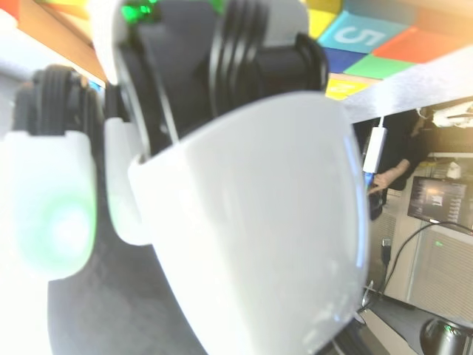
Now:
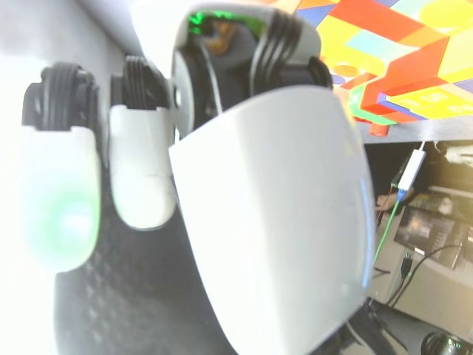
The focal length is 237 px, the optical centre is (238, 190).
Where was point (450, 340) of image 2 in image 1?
[448, 327]
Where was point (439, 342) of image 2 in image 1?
[437, 329]
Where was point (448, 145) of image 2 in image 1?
[434, 109]
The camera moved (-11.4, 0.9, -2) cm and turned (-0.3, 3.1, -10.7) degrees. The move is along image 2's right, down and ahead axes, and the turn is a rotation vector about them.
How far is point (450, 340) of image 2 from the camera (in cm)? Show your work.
Match in image 1: (448, 327)
Lens distortion: too large to triangulate
Depth ≈ 43.8 cm
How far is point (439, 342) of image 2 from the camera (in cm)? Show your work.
Match in image 1: (437, 329)
Lens distortion: too large to triangulate
Depth ≈ 44.5 cm
